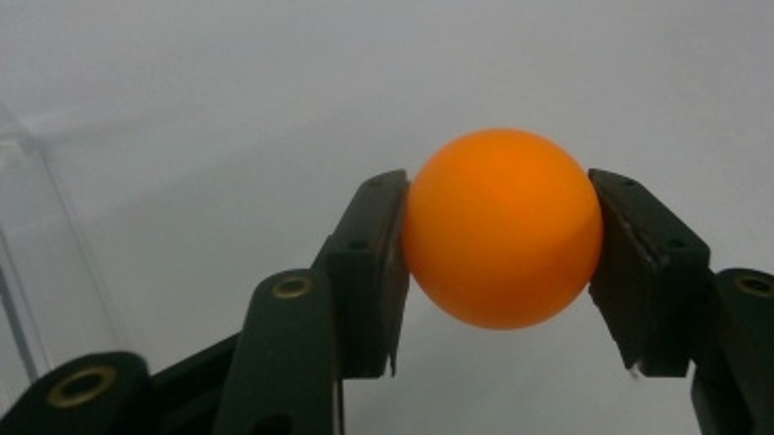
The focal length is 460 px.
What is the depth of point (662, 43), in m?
0.313
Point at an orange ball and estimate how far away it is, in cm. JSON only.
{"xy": [504, 216], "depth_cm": 7.0}
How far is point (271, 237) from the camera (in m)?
0.184
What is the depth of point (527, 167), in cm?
7.3
